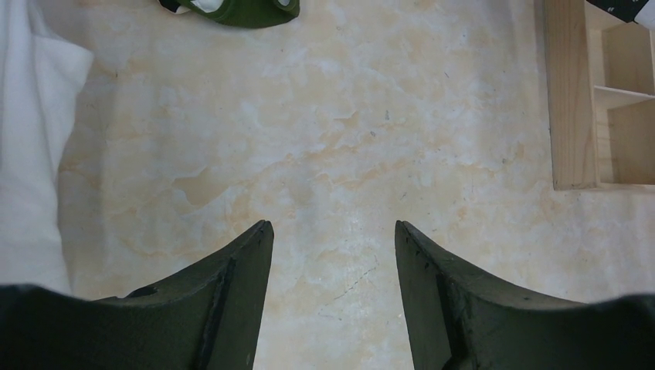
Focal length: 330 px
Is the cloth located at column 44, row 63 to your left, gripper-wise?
yes

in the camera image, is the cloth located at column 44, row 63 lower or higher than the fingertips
higher

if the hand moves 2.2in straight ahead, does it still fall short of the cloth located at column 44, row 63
yes

